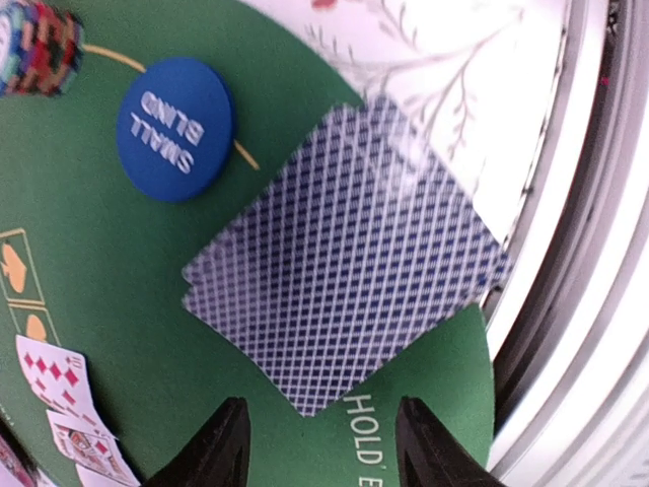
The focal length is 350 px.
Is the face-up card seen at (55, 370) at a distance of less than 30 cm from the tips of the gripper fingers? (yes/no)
Yes.
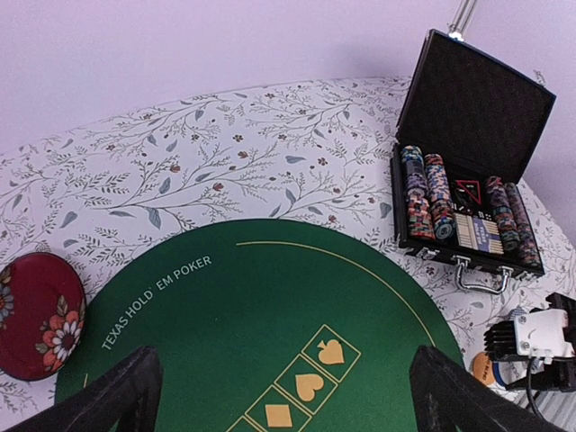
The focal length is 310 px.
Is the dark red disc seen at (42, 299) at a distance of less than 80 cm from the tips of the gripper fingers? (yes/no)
Yes.
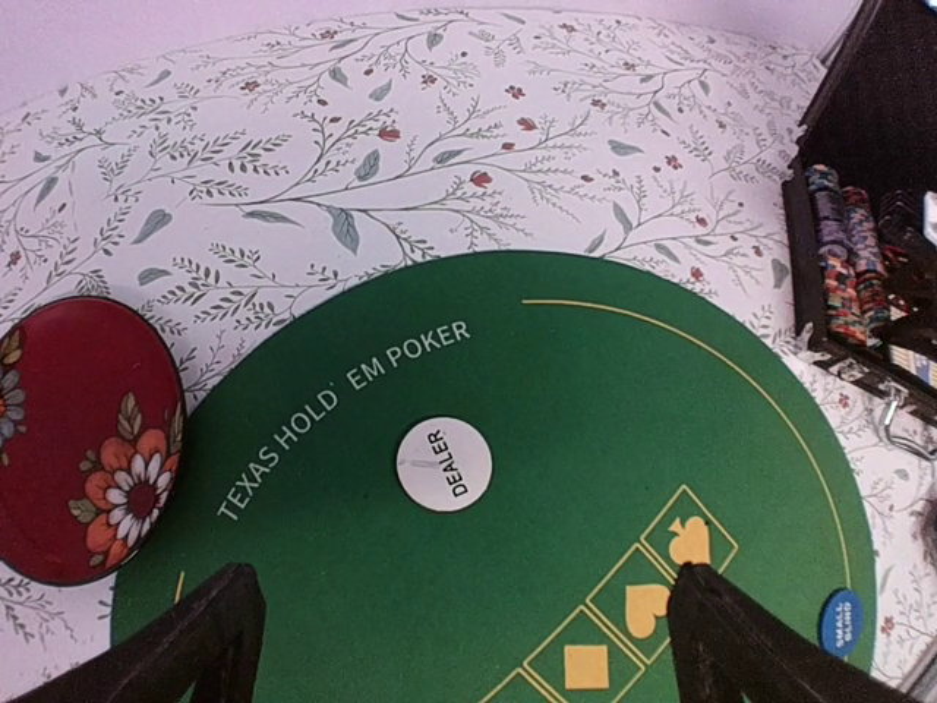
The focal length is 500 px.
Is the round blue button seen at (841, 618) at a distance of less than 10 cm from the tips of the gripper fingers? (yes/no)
No.
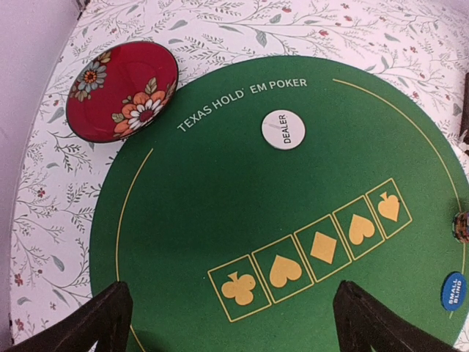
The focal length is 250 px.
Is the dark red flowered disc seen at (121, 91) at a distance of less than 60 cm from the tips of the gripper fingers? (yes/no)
Yes.
